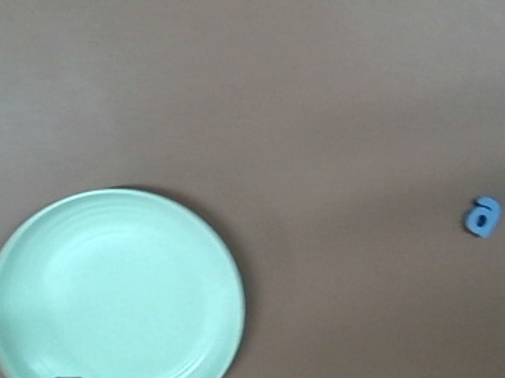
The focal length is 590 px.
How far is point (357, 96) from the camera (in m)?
0.50
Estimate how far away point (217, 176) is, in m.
0.49
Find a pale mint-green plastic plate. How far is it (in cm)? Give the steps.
Pixel: (116, 293)
Edges: (0, 252), (231, 360)
Span in the image = √((231 − 0)² + (360 − 252)²) = 255 px
True span ≈ 20.0 cm
Distance = focal length × true span ÷ span in the image = 590 × 20.0 ÷ 255 = 46.3 cm
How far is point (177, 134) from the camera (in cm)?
48.3
